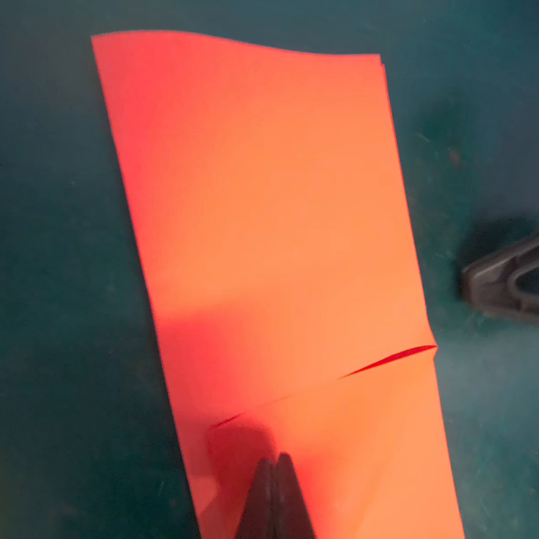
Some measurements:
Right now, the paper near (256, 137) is 9.6 centimeters from the gripper tips.
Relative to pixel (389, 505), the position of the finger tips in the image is higher.
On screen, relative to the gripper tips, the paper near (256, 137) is higher.
